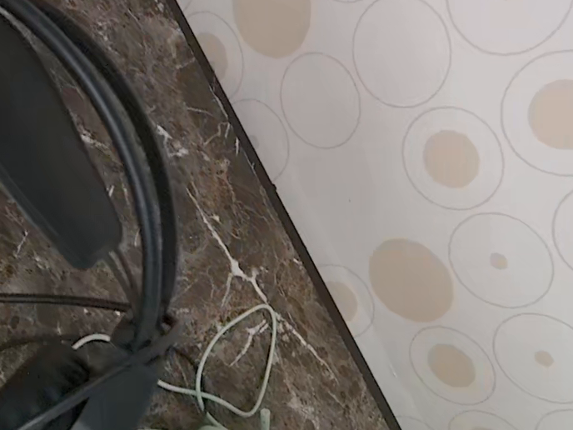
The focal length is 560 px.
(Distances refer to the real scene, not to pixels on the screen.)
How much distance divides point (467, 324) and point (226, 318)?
0.895ft

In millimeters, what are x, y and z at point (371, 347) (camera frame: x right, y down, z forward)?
(109, 166, 748)

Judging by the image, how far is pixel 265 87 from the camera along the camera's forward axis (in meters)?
0.675

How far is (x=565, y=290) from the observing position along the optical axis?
1.849ft

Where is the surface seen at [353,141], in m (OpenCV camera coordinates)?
(0.072, -0.076, 0.636)

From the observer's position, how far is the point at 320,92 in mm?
635

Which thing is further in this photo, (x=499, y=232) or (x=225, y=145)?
(x=225, y=145)

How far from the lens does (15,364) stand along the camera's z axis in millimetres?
444

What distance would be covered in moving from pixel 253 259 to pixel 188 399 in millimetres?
167

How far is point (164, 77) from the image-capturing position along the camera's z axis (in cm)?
62.0

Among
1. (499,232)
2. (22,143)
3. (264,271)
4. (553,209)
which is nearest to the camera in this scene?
(22,143)

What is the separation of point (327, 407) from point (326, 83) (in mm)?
350

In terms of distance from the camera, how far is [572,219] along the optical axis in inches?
20.93

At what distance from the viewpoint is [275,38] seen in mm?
637

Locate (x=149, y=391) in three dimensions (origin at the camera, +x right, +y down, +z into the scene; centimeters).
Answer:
(-4.5, 5.4, 17.9)

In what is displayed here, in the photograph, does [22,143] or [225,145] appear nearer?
[22,143]

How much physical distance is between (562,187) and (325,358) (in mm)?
314

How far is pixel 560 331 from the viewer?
584mm

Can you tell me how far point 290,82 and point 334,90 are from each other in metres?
0.057

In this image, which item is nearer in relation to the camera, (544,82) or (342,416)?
(544,82)

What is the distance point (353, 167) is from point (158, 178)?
0.492m

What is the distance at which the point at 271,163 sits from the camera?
0.718 m

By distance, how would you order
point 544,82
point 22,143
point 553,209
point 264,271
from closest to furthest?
point 22,143 → point 544,82 → point 553,209 → point 264,271
